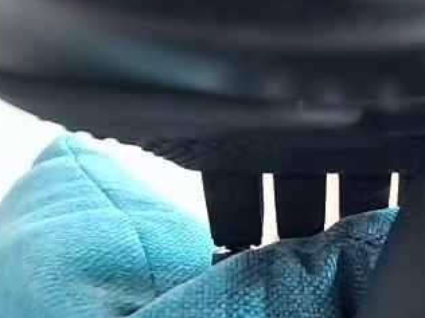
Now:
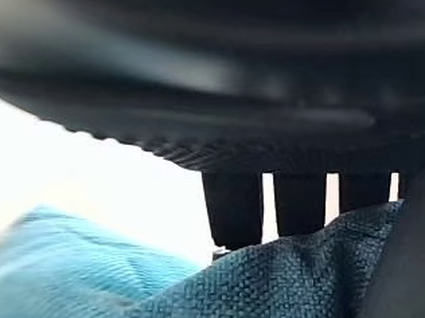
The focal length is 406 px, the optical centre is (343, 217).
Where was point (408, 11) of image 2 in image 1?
on the gripper
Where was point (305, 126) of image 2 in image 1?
on the gripper
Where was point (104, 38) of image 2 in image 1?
on the gripper
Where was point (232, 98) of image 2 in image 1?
on the gripper
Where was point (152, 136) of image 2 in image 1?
on the gripper
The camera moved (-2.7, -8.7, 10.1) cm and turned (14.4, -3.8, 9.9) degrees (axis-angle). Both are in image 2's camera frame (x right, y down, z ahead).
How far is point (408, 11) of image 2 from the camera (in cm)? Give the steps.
In image 1: it moves with the camera, so can't triangulate
Depth ≈ 4.8 cm
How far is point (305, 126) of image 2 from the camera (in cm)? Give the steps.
In image 1: it moves with the camera, so can't triangulate
Depth ≈ 6.3 cm
